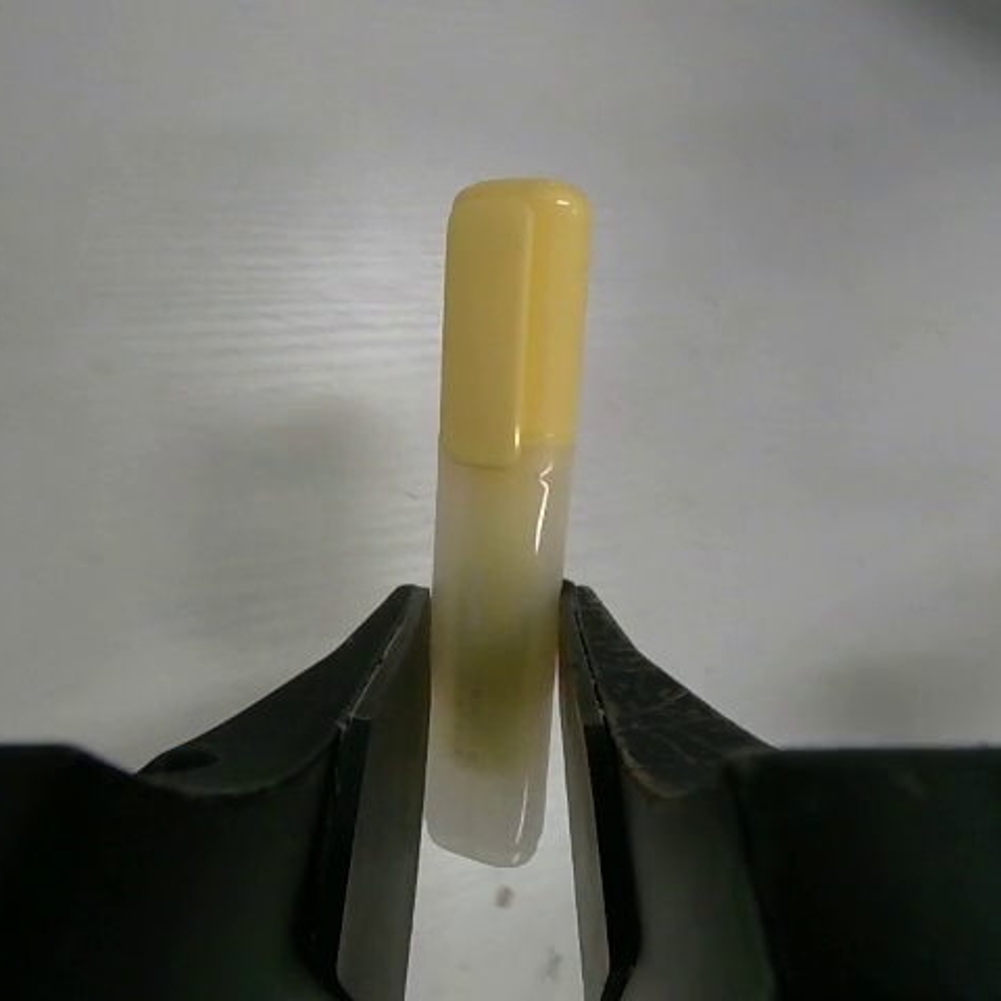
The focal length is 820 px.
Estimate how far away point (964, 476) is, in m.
0.298
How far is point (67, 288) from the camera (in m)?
0.187
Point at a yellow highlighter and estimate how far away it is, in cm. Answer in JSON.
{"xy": [518, 234], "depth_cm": 12.4}
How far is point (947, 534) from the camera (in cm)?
29.4
